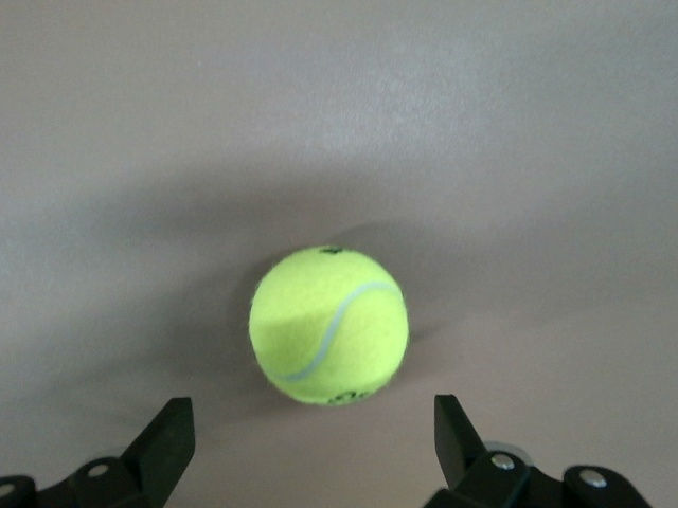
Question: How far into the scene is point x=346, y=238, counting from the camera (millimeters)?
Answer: Maybe 208mm.

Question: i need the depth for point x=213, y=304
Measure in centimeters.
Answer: 21.2cm from the camera.

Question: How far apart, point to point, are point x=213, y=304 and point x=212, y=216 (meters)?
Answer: About 0.046m.

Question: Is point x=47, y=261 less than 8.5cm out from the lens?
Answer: nope

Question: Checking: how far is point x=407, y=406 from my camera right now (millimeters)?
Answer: Depth: 229mm.

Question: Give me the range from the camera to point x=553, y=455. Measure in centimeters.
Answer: Roughly 24.1cm from the viewpoint.

